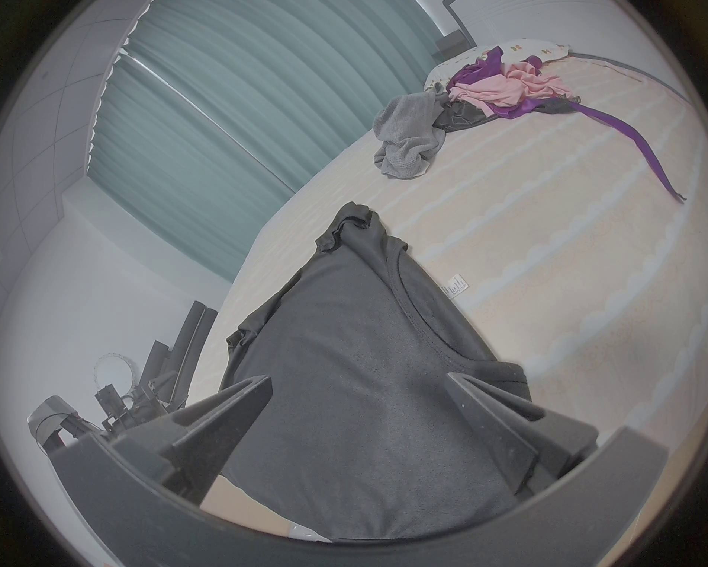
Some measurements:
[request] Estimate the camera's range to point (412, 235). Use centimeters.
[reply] roughly 24.9 cm
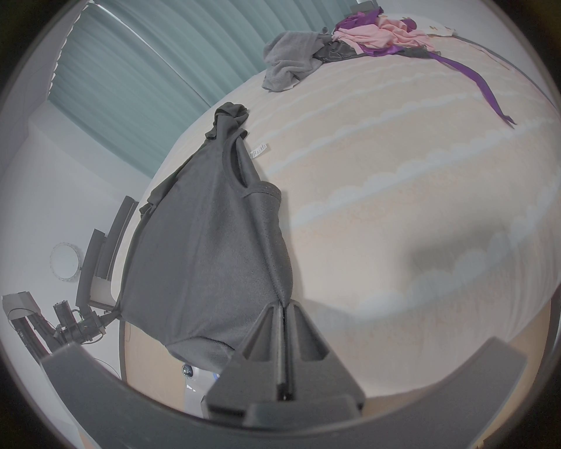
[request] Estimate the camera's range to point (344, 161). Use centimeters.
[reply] roughly 11.8 cm
